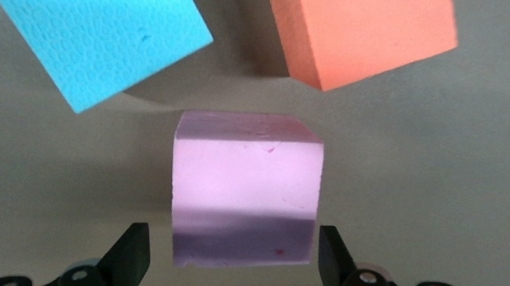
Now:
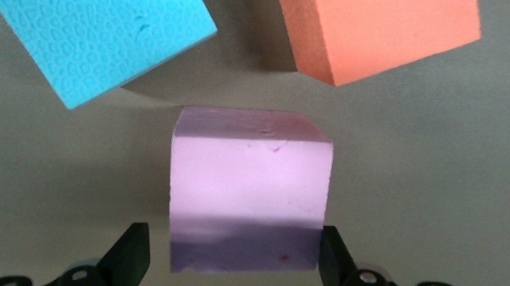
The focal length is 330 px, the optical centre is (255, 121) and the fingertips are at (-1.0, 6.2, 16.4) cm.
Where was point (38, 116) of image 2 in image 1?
[45, 120]
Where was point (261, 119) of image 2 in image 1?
[257, 122]
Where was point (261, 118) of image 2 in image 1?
[257, 120]
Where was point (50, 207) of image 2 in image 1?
[55, 206]
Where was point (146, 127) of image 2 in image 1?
[147, 130]
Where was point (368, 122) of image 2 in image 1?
[357, 124]
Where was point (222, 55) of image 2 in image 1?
[218, 61]
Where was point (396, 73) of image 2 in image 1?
[384, 78]
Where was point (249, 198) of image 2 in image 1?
[246, 196]
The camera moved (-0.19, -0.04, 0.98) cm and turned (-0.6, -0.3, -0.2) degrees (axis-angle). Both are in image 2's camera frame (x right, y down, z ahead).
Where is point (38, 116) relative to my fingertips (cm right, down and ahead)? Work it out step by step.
Same point in image 1: (45, 120)
Lens distortion: small
Without the rotation = (45, 120) rotated by (0.6, 0.3, 0.2) degrees = (47, 116)
Parallax in x = 47 - 38 = 9 px, too small to triangulate
Depth ~ 17.1 cm
Right of the camera ~ -11.4 cm
Down from the camera ~ -0.3 cm
From the fingertips = (right, down, depth) - fingertips = (-11.4, -0.3, 17.1) - (-1.0, 6.2, 16.4) = (-10.4, -6.5, 0.7) cm
If I closed now, would that point be between the fingertips? no
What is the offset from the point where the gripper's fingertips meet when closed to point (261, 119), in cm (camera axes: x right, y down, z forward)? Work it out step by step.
Same point in image 1: (257, 122)
Lens distortion: small
Without the rotation = (257, 122) rotated by (0.6, 0.3, 0.2) degrees = (259, 119)
Parallax in x = 259 - 261 = -2 px, too small to triangulate
Depth ~ 16.4 cm
Right of the camera = (x - centre x) * depth / focal length = (261 - 255) * 16.4 / 330 = 0.3 cm
Down from the camera = (y - centre y) * depth / focal length = (119 - 121) * 16.4 / 330 = -0.1 cm
From the fingertips = (right, down, depth) - fingertips = (0.3, -0.1, 16.4) - (-1.0, 6.2, 16.4) = (1.3, -6.3, 0.0) cm
If I closed now, would that point be between the fingertips? no
